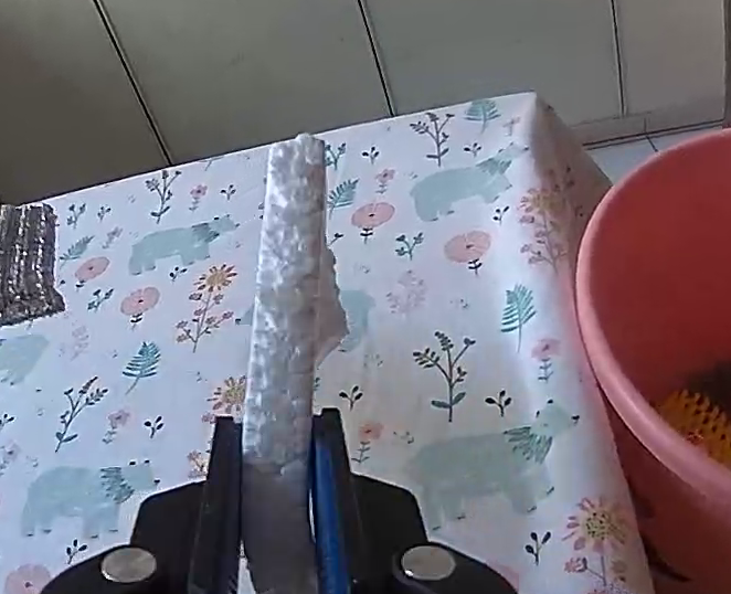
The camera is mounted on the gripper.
Guess how far the spot at (727, 447) is from the lens. Measure in inches.
Answer: 13.7 inches or so.
How far away from the viewer does the spot at (505, 292) sit, in inches?
Answer: The depth is 11.5 inches.
Which is nearer to the camera, would you say: the foam @ (289, 292) or the spot at (500, 231)?
Answer: The foam @ (289, 292).
Is the spot at (33, 102) farther from the camera than the spot at (528, 218), or is it the other way around?
Answer: The farther one is the spot at (33, 102).
Estimate the distance from the camera to the spot at (585, 316). Measure in inches.
Answer: Around 10.0 inches.
In this photo, does the spot at (406, 476) lie less than 7 inches from the point the shot was taken from?
Answer: no
Can you measure the spot at (505, 292) to the foam @ (289, 292), in inches?
Answer: Just about 7.3 inches.
